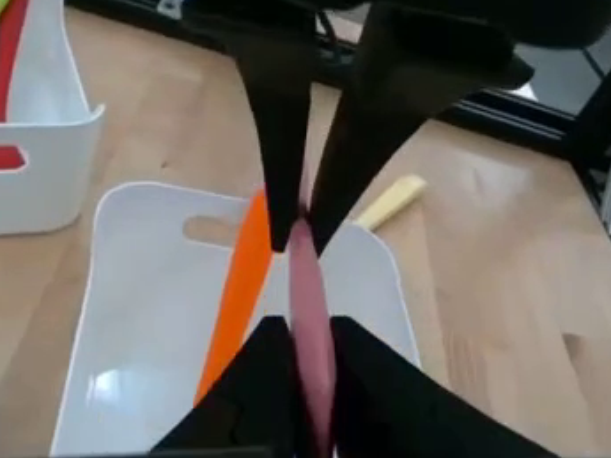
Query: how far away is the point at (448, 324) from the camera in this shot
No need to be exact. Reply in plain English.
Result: The point at (448, 324) is at a depth of 38 cm.
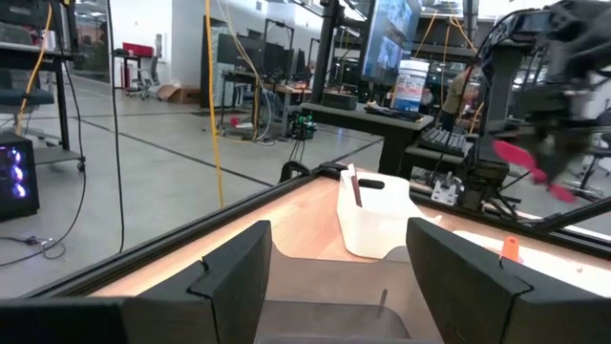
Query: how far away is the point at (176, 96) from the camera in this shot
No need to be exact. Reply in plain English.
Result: The point at (176, 96) is at a depth of 598 cm.
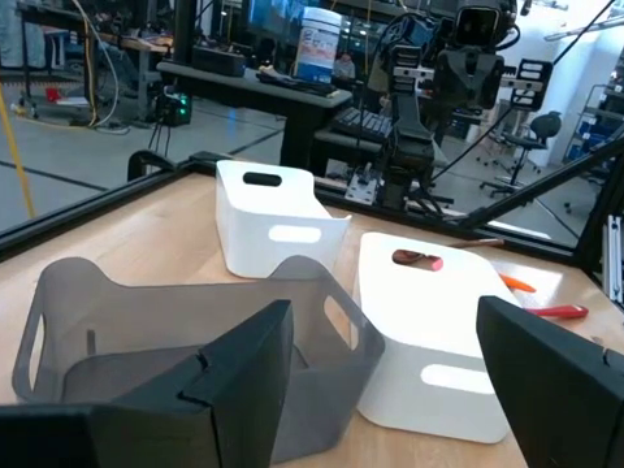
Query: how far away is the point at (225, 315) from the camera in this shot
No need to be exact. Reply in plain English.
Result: The point at (225, 315) is at a depth of 35 cm.
